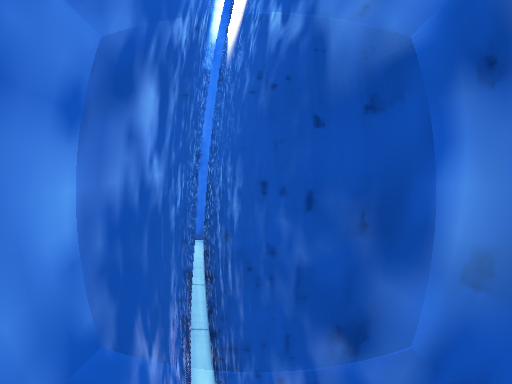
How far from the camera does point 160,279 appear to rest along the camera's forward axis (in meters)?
0.177

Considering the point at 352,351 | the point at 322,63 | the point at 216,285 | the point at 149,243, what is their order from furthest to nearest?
the point at 216,285, the point at 149,243, the point at 322,63, the point at 352,351

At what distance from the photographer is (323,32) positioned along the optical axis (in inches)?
3.47

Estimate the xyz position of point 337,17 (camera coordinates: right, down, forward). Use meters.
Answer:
(0.035, -0.076, 0.075)

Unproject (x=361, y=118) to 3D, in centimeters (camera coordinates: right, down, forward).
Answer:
(3.4, -2.4, 6.6)

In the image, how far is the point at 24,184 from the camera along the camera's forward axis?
0.025 metres

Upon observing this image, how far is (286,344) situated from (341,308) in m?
0.060

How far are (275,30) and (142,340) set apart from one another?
0.826 ft

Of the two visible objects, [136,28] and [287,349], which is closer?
[136,28]

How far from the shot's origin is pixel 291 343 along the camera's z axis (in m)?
0.100

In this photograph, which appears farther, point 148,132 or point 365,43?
point 148,132

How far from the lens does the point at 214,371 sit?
0.594 m

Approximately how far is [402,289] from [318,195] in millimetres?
54

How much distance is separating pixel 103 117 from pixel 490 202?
97 millimetres

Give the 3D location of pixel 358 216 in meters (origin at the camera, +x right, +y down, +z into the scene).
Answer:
(0.032, 0.008, 0.066)

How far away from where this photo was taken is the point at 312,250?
0.306 ft

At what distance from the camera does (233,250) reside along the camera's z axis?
299 millimetres

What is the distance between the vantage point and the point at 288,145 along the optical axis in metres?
0.129

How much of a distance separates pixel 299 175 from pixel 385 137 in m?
0.059

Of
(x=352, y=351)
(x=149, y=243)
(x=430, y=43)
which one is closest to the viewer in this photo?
(x=430, y=43)

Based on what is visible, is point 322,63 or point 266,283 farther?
point 266,283

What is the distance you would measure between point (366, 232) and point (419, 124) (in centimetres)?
3.4

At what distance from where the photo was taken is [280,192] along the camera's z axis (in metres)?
0.138
